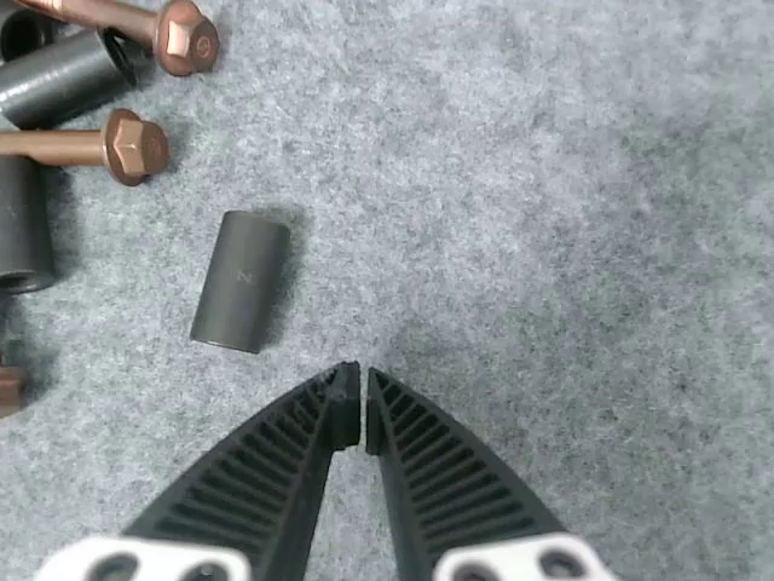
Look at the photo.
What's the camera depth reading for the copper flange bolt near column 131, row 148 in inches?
5.6 inches.
